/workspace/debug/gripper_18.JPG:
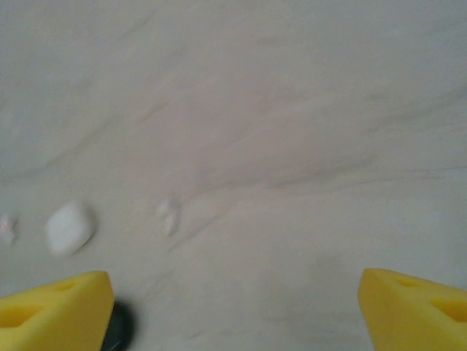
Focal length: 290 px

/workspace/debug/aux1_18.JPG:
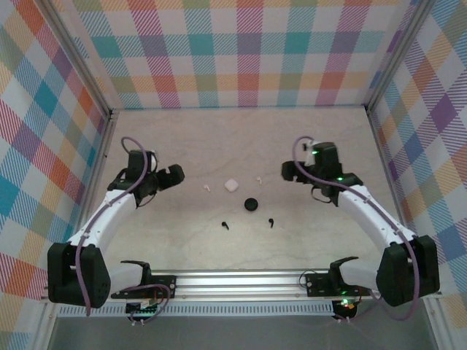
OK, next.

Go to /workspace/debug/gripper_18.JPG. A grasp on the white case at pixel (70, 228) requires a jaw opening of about 5.6 cm.
